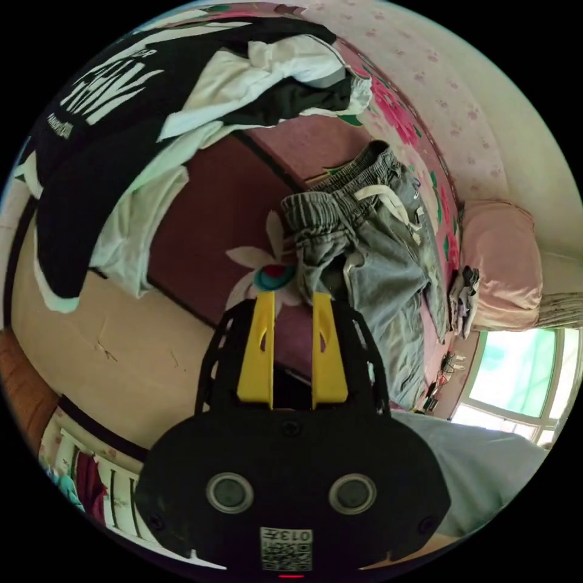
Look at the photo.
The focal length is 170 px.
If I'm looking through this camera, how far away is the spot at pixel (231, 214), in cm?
Maybe 16.9 cm.

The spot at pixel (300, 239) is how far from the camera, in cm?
Depth: 19.2 cm.

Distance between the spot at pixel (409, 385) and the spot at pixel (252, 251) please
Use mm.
The distance is about 688 mm.

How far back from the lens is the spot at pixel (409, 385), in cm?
49.6 cm or so.

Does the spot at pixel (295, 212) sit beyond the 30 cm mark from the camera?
no

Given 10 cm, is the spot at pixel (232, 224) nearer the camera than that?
no

